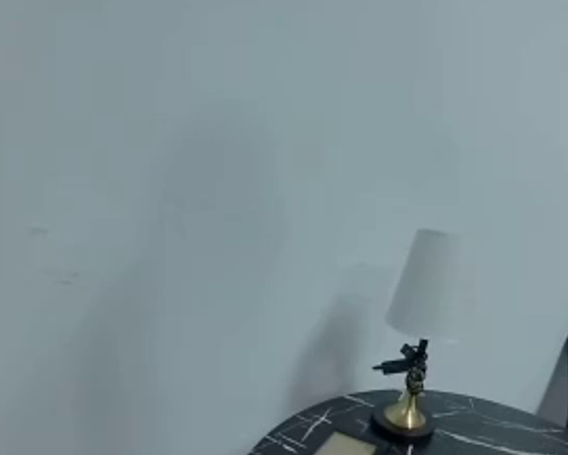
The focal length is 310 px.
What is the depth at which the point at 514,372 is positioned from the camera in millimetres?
806

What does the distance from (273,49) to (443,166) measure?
504 millimetres

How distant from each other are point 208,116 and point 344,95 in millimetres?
306

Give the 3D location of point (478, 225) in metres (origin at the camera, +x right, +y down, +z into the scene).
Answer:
(0.538, -0.029, 0.791)

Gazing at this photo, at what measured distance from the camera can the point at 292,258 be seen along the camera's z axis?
2.506 ft

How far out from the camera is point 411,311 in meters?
0.469

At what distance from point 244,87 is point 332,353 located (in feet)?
2.167

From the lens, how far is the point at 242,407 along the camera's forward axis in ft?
2.487

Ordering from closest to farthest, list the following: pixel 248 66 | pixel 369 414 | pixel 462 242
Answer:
pixel 462 242 < pixel 369 414 < pixel 248 66

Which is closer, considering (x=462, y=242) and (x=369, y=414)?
(x=462, y=242)

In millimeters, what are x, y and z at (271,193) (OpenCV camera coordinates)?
(-28, -74, 758)

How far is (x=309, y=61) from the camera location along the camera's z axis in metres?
0.753

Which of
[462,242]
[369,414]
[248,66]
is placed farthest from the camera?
[248,66]

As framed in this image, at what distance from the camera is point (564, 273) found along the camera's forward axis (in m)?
0.817

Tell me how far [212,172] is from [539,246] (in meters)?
0.978

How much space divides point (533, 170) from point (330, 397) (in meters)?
0.937

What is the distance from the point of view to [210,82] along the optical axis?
0.737 metres

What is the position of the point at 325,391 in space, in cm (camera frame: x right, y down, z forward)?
(8.7, 42.7, 77.3)

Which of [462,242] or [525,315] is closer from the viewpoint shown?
[462,242]

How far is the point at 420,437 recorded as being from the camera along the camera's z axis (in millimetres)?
460

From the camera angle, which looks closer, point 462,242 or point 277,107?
point 462,242

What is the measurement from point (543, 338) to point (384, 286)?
2.274ft

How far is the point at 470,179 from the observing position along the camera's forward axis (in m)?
0.788
